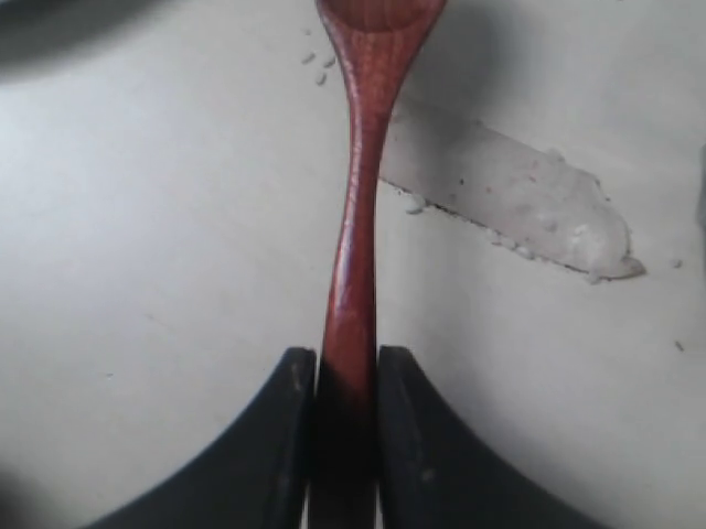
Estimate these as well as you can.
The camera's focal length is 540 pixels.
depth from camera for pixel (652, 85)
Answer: Maybe 16.4 centimeters.
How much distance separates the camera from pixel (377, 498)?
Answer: Around 10.0 centimeters.
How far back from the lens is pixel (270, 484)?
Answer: Close to 6.8 centimeters.
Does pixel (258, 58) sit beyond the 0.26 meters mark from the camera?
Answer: no
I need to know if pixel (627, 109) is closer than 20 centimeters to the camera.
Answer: yes
